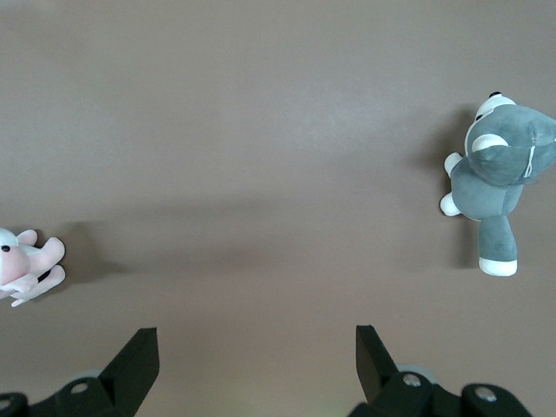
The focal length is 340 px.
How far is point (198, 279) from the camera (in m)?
0.64
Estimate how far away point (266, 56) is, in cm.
57.0
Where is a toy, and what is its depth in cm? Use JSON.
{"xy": [29, 271], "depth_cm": 55.6}
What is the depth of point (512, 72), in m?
0.56
